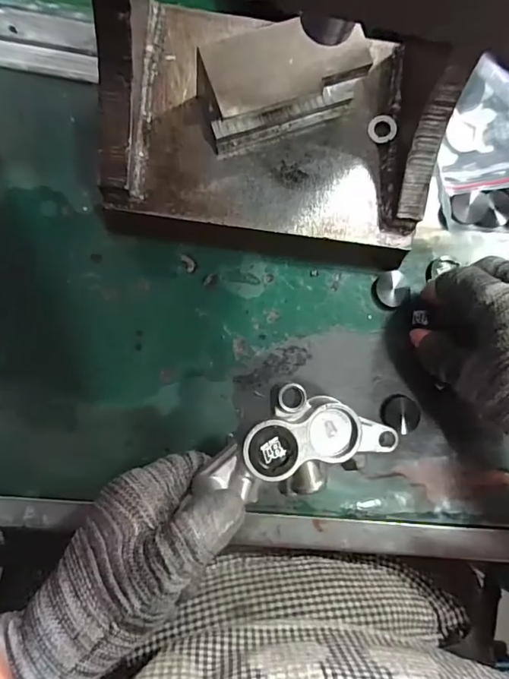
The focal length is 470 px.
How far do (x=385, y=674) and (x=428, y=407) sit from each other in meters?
0.159

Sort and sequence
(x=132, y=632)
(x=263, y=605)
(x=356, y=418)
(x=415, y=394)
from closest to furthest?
(x=132, y=632) → (x=356, y=418) → (x=263, y=605) → (x=415, y=394)

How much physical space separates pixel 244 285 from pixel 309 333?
54mm

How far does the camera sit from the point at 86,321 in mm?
293

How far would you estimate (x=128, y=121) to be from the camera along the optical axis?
25.8 centimetres

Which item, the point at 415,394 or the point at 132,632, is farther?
the point at 415,394

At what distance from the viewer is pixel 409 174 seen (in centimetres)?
28.5

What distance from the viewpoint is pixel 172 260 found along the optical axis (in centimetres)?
30.7

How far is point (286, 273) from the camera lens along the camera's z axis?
31.6 centimetres

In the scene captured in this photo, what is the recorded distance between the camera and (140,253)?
0.996 feet

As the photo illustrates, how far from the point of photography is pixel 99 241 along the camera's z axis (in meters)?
0.301

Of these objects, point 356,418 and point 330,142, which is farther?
point 330,142

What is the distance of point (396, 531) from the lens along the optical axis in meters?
0.312

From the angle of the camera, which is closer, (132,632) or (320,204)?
(132,632)

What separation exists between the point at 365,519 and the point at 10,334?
0.253 m

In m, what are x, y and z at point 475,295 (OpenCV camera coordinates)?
(0.123, -0.024, 0.263)

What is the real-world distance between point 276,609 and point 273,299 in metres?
0.192

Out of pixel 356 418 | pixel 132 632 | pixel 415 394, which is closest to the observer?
pixel 132 632

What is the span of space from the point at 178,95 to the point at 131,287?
121 mm

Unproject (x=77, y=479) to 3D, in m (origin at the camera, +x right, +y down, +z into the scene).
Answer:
(-0.107, 0.085, 0.285)

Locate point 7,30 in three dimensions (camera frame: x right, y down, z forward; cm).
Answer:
(-15.8, -19.8, 30.3)

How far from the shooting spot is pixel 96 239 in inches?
11.86

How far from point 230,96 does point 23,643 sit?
276 millimetres
